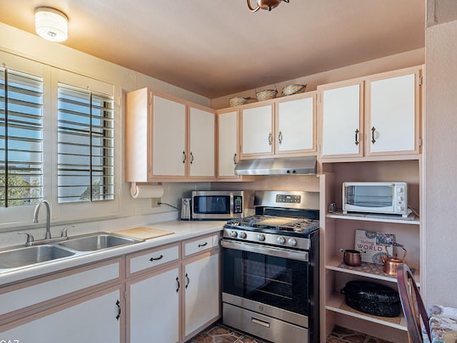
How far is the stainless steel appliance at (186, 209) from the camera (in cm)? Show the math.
Edge pixels: (186, 197), (186, 220)
Physical size ≈ 23.5 cm
Size in the image = 220 − 197 = 23 px
Focal length ≈ 280 px
Distance = focal length × physical size ÷ size in the image = 280 × 23.5 ÷ 23 = 286.1 cm
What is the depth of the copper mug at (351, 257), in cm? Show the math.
Edge pixels: (342, 257), (361, 257)
Physical size ≈ 15.5 cm
Size in the image = 361 − 342 = 19 px
Distance = focal length × physical size ÷ size in the image = 280 × 15.5 ÷ 19 = 228.4 cm
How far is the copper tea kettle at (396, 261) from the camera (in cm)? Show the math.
Edge pixels: (401, 244), (387, 274)
Physical size ≈ 24.7 cm
Size in the image = √((401 − 387)² + (274 − 244)²) = 33 px
Distance = focal length × physical size ÷ size in the image = 280 × 24.7 ÷ 33 = 209.6 cm
